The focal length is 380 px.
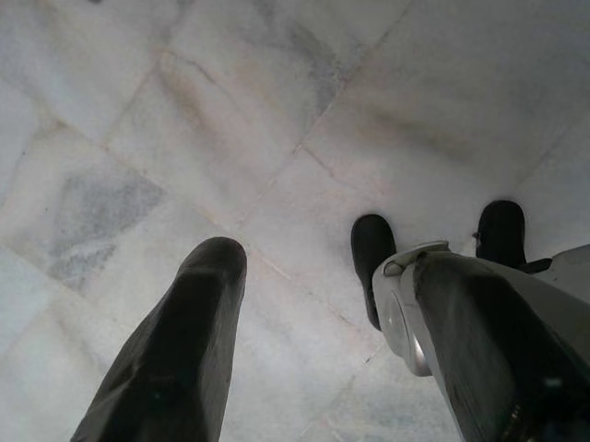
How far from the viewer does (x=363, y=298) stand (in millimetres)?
642

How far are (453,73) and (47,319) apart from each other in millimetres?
838

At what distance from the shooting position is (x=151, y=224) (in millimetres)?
662

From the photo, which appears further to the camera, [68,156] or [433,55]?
[68,156]

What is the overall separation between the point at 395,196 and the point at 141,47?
50.0cm

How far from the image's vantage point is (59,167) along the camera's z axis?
0.666m

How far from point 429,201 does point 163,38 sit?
1.719 feet

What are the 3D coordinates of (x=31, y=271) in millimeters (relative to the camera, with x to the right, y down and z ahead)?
(-494, 95, 689)

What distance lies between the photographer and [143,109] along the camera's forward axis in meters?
0.644

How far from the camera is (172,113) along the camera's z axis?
641 mm

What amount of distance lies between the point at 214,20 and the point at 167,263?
424mm

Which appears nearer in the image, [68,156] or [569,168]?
[569,168]

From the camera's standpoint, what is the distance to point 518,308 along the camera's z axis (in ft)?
0.226

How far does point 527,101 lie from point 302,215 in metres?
0.403

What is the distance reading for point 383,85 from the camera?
1.997 ft

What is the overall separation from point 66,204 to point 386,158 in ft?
1.874

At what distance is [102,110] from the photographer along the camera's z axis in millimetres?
650

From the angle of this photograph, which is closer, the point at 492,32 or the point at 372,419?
the point at 492,32

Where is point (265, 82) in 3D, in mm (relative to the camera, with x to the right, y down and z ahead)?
(-55, -230, 624)

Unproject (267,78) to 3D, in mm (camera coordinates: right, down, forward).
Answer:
(-51, -236, 623)

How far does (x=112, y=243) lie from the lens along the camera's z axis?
2.205 feet
